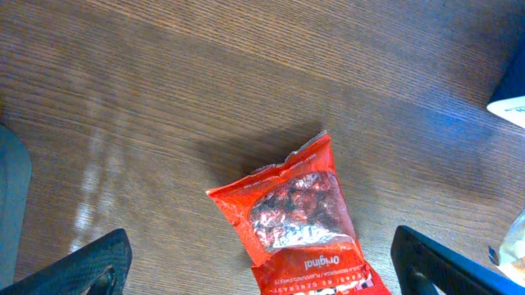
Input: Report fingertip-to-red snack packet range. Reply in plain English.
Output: Estimated at 0.120 metres.
